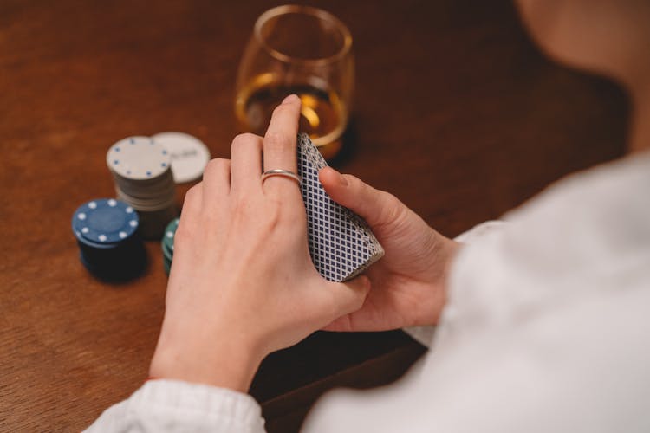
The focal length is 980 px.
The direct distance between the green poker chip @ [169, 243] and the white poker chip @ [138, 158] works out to 6 cm.
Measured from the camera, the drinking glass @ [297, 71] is 65 cm away.
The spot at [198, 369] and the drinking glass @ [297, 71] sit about 25 cm from each other.
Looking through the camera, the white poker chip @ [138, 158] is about 58 cm away.
